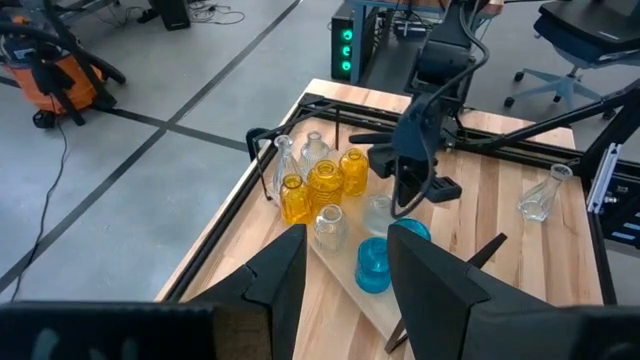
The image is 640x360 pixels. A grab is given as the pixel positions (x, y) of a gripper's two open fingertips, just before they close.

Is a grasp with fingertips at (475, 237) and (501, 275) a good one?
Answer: Yes

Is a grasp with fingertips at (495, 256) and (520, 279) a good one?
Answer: No

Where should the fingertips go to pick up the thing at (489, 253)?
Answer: [[475, 247], [495, 265]]

